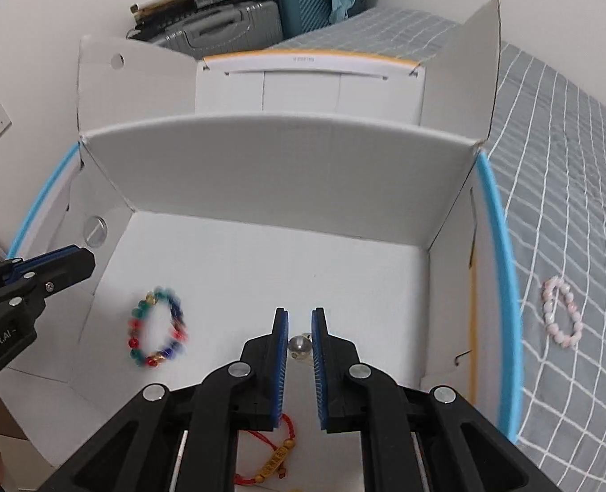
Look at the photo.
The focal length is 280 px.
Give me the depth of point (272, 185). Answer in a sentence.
Point (272, 185) sits about 20.8 cm away.
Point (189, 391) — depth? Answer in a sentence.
Its depth is about 7.0 cm.
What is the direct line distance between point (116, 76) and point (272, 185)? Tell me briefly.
Best guess: 22.9 cm.
